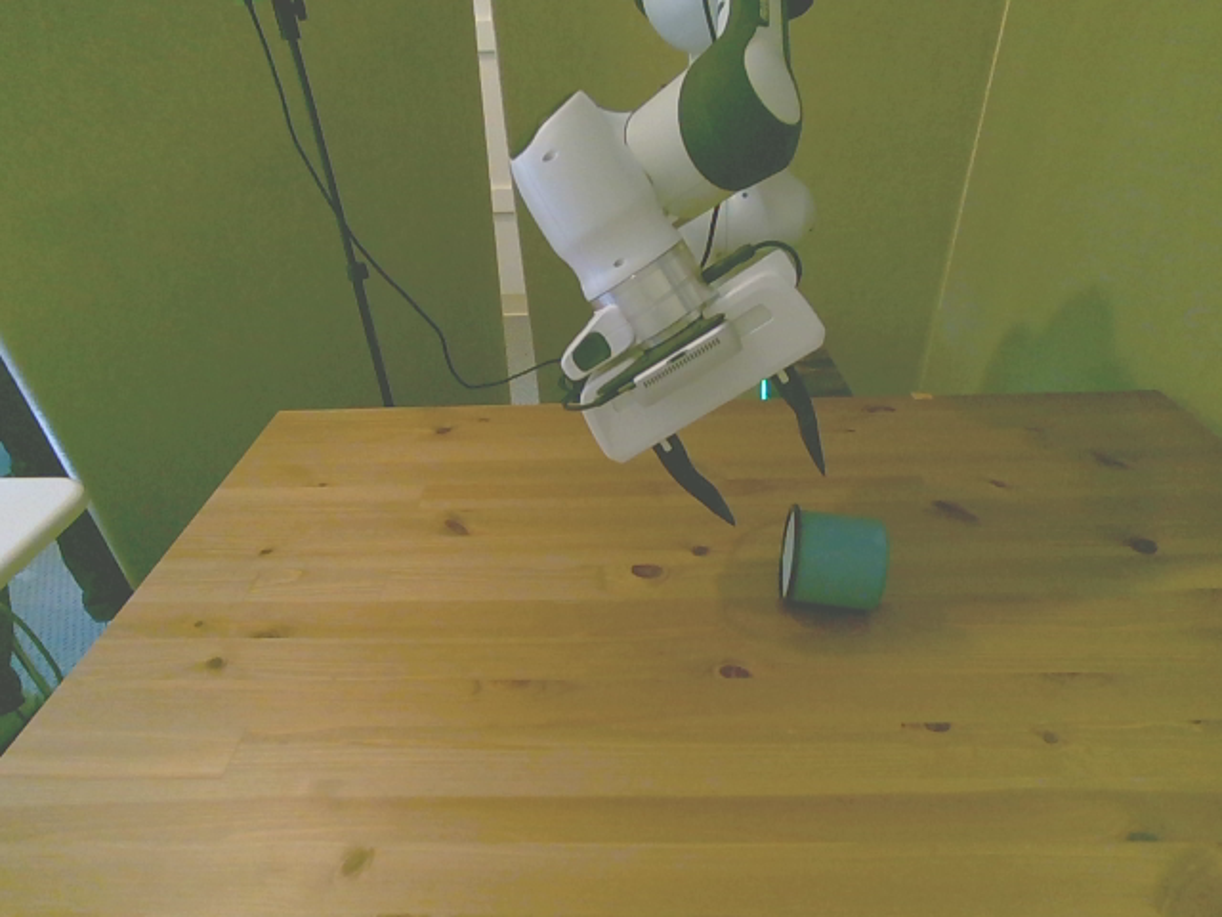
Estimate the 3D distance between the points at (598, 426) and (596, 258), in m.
0.14
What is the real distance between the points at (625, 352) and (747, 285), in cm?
10.5
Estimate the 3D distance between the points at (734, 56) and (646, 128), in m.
0.08
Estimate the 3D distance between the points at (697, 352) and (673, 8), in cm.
33.2
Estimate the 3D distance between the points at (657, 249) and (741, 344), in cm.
9.9
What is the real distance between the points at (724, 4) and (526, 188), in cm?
21.4
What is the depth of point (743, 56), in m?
0.51
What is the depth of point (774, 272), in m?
0.56
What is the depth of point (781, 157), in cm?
54.0
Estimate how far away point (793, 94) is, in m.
0.53
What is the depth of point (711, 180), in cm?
55.3
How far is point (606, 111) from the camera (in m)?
0.57
